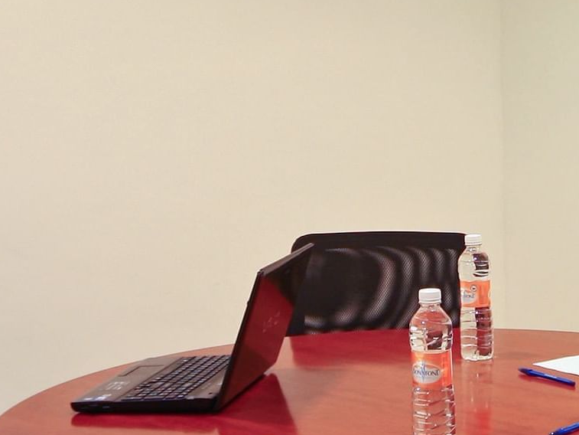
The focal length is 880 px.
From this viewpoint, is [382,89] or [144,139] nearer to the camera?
[144,139]

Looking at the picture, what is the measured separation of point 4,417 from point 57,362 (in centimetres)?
140

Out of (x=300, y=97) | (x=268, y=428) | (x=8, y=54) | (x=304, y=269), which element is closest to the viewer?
(x=268, y=428)

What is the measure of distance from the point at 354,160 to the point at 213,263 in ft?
2.53

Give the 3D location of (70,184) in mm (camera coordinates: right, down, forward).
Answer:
(-718, -107, 2990)

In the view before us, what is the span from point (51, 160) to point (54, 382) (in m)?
0.73

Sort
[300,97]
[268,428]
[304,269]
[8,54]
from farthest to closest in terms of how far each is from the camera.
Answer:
1. [300,97]
2. [8,54]
3. [304,269]
4. [268,428]

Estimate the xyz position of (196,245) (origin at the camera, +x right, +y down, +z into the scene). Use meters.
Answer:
(-0.34, 0.10, 3.26)

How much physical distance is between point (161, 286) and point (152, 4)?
0.98 metres

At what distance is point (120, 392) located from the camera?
1667mm

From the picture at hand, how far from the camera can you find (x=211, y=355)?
2.02 meters

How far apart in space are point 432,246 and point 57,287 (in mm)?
1250

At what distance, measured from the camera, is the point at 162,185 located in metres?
3.17

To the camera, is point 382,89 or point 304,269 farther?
point 382,89

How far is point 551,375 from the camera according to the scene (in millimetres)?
1645

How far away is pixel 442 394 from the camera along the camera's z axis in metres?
1.24

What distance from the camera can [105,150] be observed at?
3053 mm

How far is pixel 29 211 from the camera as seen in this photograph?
292cm

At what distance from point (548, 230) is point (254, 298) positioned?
273 centimetres

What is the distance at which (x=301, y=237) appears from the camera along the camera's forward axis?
8.64 ft

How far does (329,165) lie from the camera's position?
3.58 meters

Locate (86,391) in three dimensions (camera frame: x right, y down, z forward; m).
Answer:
(-0.40, 0.35, 1.77)
